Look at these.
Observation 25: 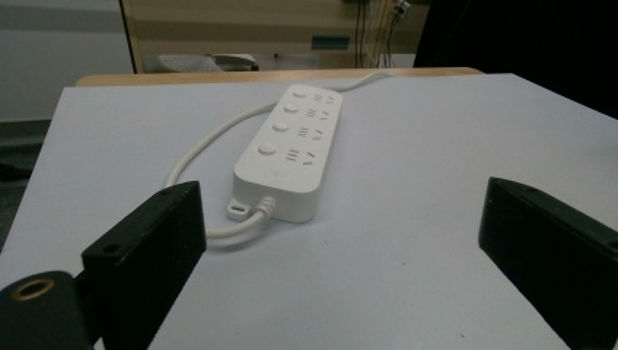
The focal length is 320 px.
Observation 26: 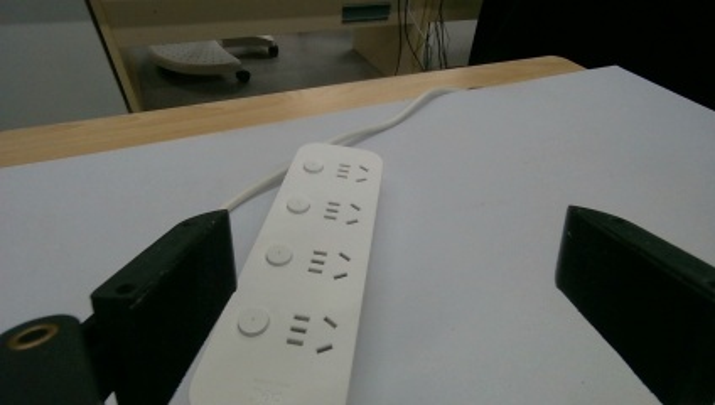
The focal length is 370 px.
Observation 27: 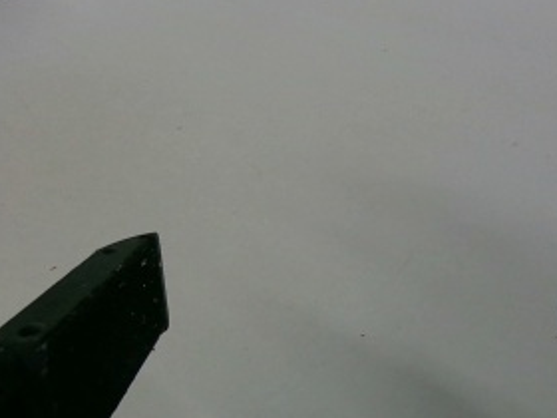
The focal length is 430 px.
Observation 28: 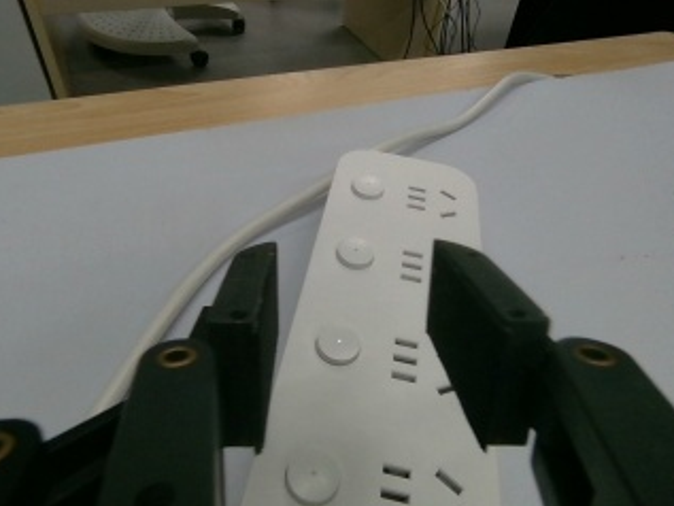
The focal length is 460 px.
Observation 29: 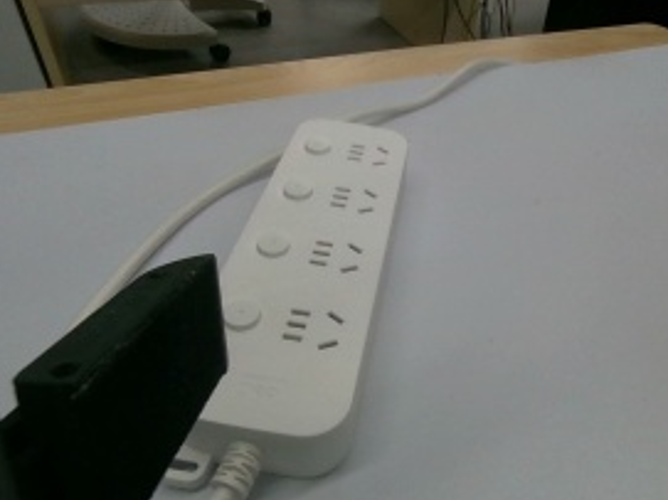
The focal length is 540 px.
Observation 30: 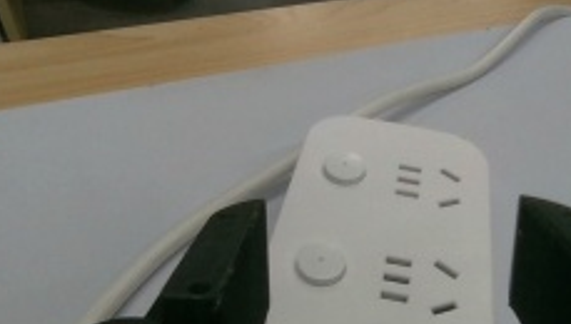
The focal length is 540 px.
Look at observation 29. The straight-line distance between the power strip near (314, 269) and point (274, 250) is 2 centimetres.
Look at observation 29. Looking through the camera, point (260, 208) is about 27 centimetres away.
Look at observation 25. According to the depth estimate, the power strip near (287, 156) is 26 centimetres from the camera.
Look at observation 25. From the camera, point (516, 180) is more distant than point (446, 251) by 9 centimetres.
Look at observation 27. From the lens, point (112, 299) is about 7 centimetres away.
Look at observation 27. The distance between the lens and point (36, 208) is 20 centimetres.
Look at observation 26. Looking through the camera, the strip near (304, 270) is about 20 centimetres away.
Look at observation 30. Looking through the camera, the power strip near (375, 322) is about 14 centimetres away.
